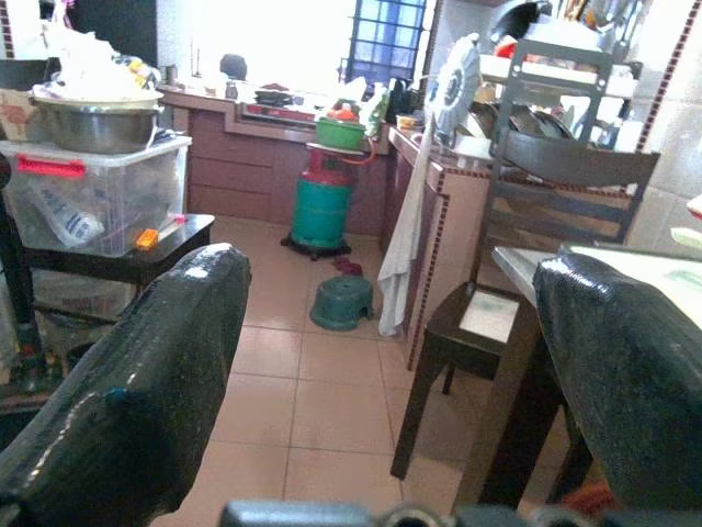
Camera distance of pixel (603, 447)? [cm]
About 7.9 cm.
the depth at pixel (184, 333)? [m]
About 0.067 m.
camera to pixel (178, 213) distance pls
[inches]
About 54.1 in.
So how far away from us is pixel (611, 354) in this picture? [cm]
About 7.3 cm.
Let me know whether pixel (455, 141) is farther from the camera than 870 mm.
Yes.
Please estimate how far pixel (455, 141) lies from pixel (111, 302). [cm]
About 109.6 cm.
